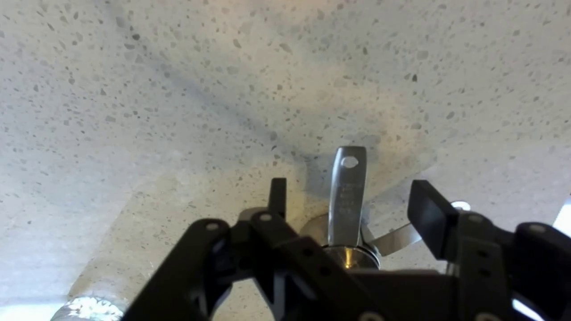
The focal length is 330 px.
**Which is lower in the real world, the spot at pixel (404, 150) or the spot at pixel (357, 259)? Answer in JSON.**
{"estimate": "spot at pixel (404, 150)"}

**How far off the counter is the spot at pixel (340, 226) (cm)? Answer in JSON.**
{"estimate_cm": 3.1}

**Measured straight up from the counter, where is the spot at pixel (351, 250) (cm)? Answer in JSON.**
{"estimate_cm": 3.8}

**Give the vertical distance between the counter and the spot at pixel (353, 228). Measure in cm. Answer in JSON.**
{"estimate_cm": 3.1}

